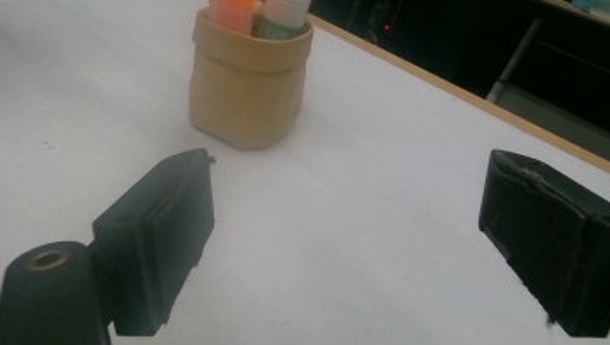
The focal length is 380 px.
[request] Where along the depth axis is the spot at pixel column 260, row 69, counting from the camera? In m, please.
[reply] approximately 0.215 meters
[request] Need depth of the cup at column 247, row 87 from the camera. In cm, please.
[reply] approximately 22.2 centimeters
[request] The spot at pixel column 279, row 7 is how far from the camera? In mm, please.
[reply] approximately 216 millimeters
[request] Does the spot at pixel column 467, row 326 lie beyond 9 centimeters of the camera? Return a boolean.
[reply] true
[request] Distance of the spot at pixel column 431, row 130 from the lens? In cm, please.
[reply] approximately 34.2 centimeters
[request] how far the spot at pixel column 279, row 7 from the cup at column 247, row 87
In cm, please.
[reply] approximately 5.0 centimeters
